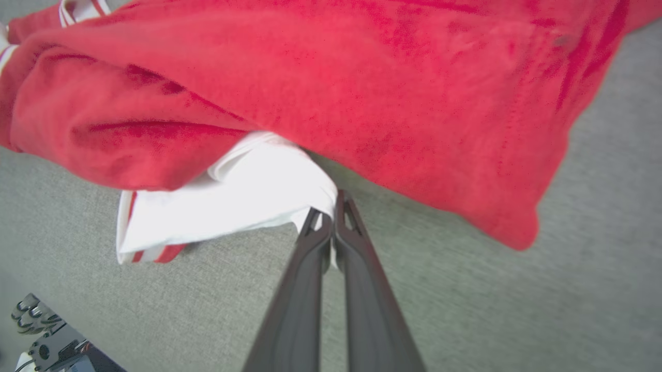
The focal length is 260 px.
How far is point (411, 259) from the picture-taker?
0.123 m

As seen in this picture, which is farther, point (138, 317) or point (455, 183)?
point (138, 317)

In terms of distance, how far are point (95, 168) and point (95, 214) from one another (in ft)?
0.273

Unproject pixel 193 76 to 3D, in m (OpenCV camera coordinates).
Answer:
(-0.054, -0.042, 0.099)

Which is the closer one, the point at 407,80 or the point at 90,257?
the point at 407,80

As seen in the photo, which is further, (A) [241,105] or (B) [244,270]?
(B) [244,270]

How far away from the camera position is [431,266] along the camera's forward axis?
0.399ft

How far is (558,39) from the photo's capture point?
0.344ft

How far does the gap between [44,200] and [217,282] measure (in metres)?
0.142

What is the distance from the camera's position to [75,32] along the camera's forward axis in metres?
0.105

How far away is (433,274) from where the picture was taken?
0.122 meters

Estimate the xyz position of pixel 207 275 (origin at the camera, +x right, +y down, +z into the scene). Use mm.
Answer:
(-69, 52, 141)

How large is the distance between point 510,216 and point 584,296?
5.7 centimetres

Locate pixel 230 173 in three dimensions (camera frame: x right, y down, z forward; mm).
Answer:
(-48, -5, 122)

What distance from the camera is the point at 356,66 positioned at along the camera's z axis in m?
0.111

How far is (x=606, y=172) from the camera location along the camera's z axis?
0.115 meters

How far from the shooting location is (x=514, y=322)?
0.383ft

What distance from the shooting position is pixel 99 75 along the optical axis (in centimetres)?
10.4

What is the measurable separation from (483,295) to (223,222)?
0.424ft

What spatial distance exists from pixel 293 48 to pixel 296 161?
0.163 feet

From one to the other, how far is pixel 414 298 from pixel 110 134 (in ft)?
0.497
